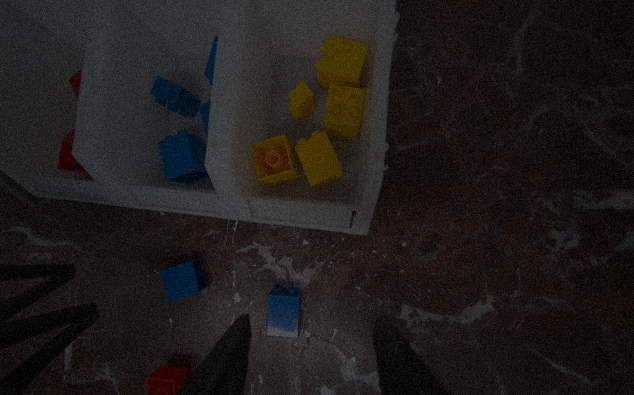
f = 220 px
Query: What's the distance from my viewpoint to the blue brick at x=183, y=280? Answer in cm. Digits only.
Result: 23.5
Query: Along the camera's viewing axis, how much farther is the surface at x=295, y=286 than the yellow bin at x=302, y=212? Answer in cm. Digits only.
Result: 3.9
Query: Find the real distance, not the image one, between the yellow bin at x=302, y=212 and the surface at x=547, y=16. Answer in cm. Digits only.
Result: 29.4
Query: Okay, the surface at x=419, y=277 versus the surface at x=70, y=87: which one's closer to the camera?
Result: surface at x=419, y=277
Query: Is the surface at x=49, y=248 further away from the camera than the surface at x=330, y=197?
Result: yes
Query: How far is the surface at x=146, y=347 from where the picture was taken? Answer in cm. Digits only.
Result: 25.3
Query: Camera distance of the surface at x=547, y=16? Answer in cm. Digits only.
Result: 21.4
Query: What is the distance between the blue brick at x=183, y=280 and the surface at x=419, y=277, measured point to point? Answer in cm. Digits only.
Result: 24.1
